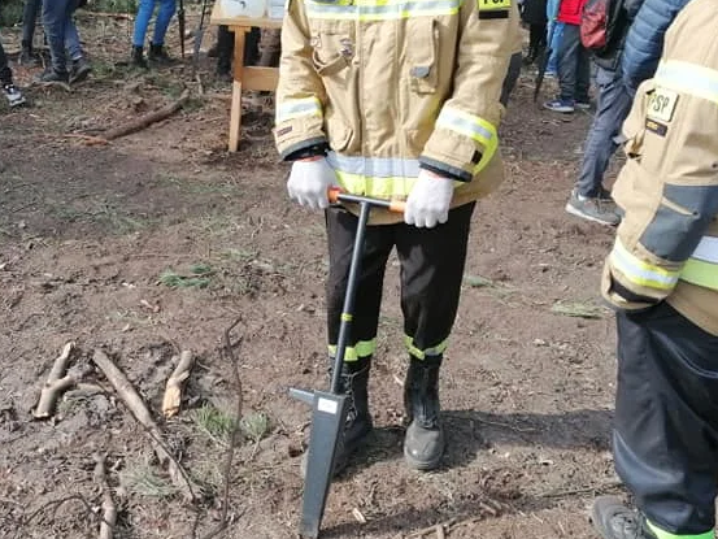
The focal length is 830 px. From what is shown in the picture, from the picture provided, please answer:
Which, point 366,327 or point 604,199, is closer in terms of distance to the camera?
point 366,327

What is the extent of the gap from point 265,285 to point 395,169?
1921mm

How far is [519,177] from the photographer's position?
249 inches

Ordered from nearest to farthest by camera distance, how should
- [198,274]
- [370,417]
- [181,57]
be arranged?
[370,417] < [198,274] < [181,57]

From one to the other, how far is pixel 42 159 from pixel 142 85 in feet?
6.68

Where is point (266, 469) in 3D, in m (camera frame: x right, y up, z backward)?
(-0.34, -0.72, -3.04)

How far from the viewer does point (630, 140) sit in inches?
86.0

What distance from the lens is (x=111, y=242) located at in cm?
477

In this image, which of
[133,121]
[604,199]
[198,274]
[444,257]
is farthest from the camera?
[133,121]

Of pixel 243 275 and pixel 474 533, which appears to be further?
pixel 243 275

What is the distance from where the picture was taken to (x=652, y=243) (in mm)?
2049

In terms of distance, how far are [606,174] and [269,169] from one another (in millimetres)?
2559

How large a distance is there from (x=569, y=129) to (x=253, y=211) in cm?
343

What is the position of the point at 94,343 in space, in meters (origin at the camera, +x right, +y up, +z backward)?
(-1.19, -0.33, -3.68)

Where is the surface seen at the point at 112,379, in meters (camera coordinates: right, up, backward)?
(-1.02, -0.46, -3.40)

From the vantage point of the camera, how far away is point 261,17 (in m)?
5.98

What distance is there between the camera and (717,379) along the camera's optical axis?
87.1 inches

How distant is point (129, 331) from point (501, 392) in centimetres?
169

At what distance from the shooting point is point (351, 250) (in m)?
2.81

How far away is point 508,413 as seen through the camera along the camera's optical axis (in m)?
3.50

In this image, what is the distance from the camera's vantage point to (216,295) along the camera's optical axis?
4216 mm

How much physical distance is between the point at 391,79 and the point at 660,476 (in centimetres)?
132

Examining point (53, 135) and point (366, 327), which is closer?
point (366, 327)
